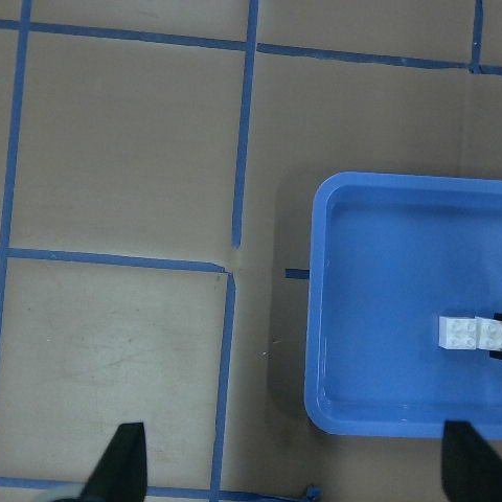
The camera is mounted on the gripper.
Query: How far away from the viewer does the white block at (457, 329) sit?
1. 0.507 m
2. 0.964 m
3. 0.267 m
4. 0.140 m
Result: 1
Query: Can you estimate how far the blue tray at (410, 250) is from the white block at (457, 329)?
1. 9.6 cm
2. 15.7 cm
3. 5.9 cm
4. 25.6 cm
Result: 1
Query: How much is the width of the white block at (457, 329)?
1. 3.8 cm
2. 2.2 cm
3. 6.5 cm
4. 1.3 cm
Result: 1
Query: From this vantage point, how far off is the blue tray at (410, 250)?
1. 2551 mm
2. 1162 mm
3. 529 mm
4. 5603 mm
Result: 3
